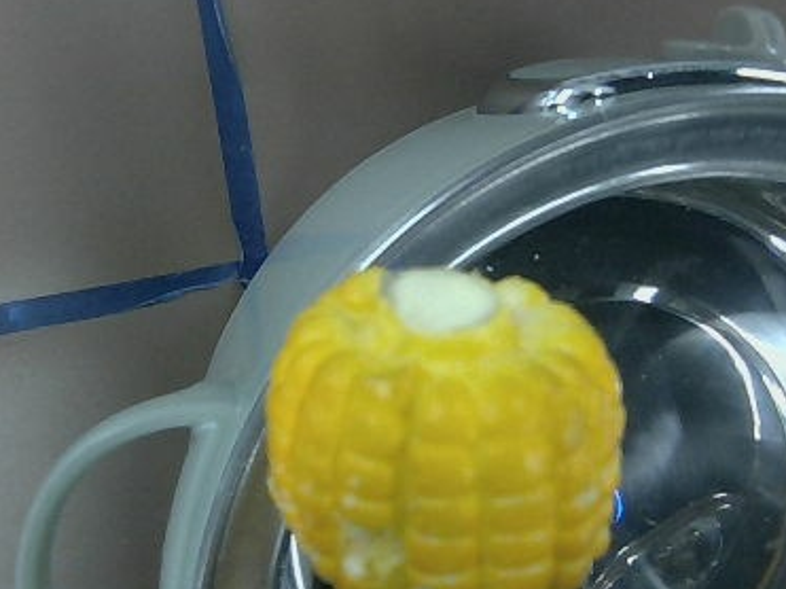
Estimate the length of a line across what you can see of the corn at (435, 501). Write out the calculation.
True size ≈ 4.1 cm
Edges: (276, 501), (611, 501)
Size in the image = 611 - 276 = 335 px
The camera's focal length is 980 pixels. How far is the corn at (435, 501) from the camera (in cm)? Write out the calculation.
Distance from the camera = focal length * true size / size in the image = 980 * 4.1 / 335 = 12.0 cm
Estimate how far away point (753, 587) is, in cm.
31.1
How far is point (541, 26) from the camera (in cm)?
33.3
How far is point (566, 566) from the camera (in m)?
0.118
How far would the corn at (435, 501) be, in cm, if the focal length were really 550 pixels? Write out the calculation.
Distance from the camera = focal length * true size / size in the image = 550 * 4.1 / 335 = 6.7 cm
